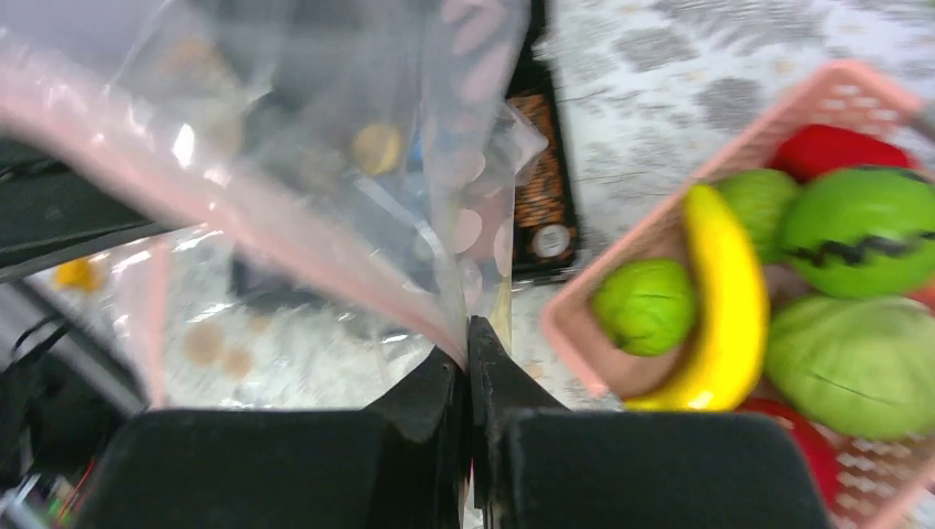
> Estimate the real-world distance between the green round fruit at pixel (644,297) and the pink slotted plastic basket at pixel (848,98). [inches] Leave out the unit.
8.4
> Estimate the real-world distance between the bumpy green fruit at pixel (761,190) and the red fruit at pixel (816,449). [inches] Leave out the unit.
6.6
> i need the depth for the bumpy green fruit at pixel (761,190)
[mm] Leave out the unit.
324
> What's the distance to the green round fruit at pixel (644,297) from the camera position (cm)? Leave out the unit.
31.9
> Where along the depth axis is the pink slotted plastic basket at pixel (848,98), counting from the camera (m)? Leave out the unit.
0.342
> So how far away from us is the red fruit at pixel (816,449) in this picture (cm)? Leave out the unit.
27.6
